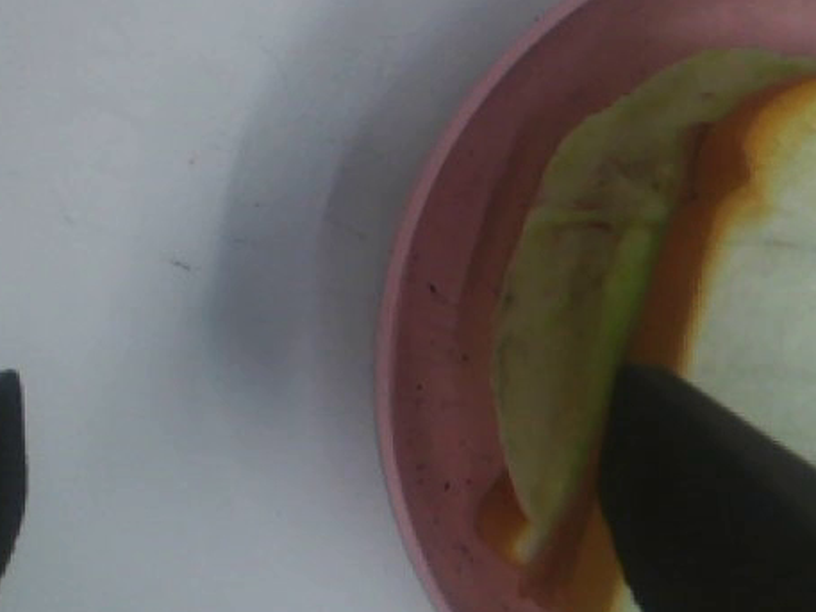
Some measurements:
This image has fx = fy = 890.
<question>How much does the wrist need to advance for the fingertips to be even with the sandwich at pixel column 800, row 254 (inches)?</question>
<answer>Close to 2.7 in.</answer>
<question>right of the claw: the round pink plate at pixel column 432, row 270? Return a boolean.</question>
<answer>true</answer>
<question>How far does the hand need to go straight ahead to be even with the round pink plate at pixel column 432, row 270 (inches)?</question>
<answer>About 3.9 in along the axis.</answer>
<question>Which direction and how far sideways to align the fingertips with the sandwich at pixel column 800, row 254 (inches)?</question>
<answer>That's 4.1 in right.</answer>
